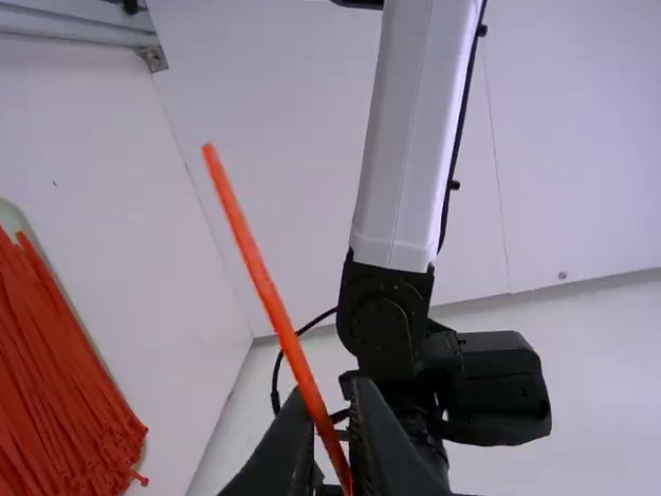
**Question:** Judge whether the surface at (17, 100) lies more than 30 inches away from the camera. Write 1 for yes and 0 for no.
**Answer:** 0

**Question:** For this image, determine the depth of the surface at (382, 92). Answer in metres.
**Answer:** It's about 0.247 metres away.

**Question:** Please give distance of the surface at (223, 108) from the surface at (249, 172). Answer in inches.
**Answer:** Just about 5.2 inches.

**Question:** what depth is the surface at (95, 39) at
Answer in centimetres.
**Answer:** Somewhere near 59.5 centimetres.

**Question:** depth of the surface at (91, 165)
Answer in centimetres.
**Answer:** It's roughly 57.8 centimetres from the lens.

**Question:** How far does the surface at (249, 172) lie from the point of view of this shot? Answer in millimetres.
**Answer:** Close to 851 millimetres.

